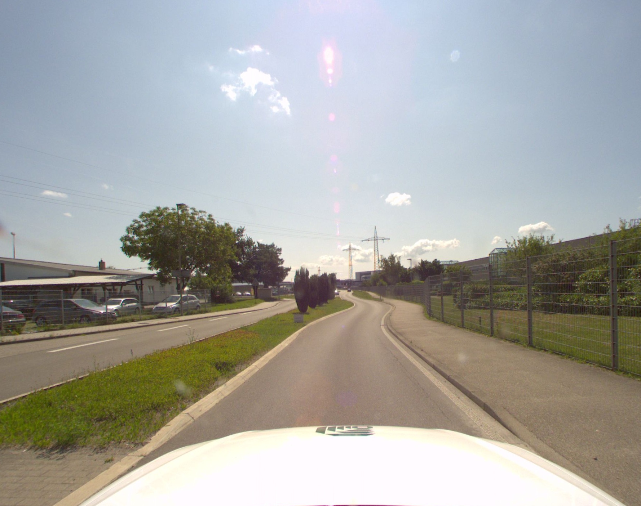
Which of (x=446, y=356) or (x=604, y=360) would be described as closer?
(x=604, y=360)

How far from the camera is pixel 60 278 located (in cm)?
3480

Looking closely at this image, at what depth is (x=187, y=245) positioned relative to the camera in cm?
3681

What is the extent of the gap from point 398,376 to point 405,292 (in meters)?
40.8

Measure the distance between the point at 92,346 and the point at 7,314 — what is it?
7.94 metres

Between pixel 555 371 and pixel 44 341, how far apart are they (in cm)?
1640

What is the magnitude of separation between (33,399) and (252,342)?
5.27 m

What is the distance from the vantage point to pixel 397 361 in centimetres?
725

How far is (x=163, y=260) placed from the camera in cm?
3568

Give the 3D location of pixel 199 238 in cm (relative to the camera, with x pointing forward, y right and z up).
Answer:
(3844, -1278, 131)

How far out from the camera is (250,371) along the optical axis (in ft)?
21.7

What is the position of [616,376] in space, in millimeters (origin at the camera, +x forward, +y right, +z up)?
(4742, 4370, -1793)

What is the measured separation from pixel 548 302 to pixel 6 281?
42535 millimetres

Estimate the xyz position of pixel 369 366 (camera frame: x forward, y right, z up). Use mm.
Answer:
(6905, 1010, -2290)

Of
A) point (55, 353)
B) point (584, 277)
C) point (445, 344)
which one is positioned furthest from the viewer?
point (584, 277)

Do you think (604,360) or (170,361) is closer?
(604,360)

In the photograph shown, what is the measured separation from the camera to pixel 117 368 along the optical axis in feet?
22.9

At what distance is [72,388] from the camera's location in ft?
17.8

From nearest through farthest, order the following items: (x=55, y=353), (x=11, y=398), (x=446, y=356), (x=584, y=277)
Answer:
(x=11, y=398) → (x=446, y=356) → (x=55, y=353) → (x=584, y=277)

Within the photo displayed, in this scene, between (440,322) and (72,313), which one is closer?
(440,322)

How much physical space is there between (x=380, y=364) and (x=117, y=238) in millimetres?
37549

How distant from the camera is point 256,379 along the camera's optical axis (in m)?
6.16

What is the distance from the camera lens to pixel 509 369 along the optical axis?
5.57 metres
